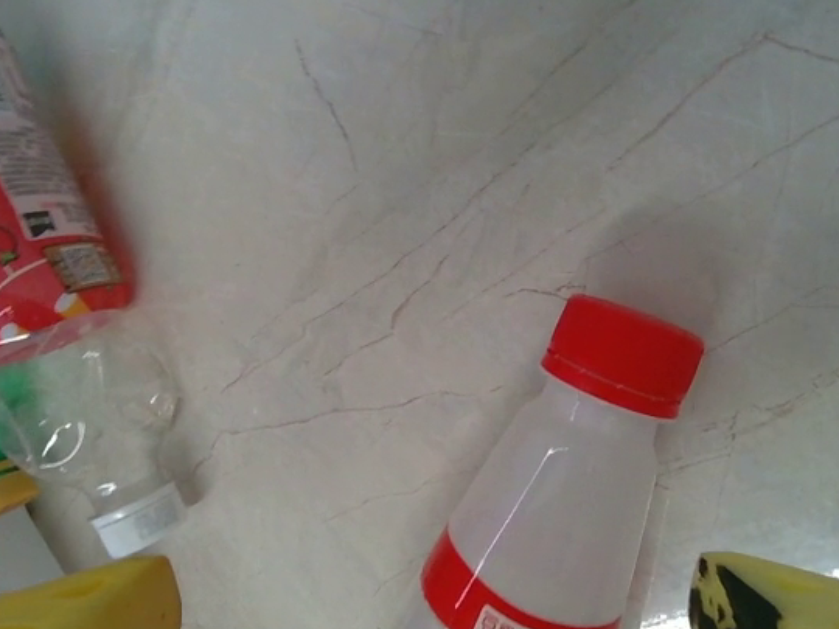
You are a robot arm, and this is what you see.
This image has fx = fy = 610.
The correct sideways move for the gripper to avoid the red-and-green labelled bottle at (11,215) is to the right.
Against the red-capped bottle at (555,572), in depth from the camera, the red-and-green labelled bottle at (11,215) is farther.
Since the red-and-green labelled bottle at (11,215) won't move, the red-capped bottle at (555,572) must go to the left in the image to meet it.
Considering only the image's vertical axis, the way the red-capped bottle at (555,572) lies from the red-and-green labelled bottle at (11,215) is down.
